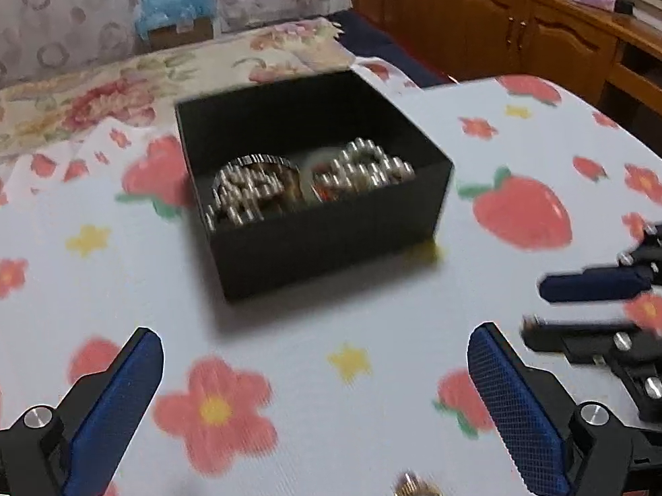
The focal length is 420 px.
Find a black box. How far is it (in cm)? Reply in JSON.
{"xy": [292, 116], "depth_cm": 28.9}
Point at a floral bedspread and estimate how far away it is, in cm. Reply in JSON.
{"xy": [5, 125], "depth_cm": 88.6}
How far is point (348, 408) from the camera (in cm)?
17.1
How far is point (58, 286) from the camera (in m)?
0.215
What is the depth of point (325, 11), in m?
2.051
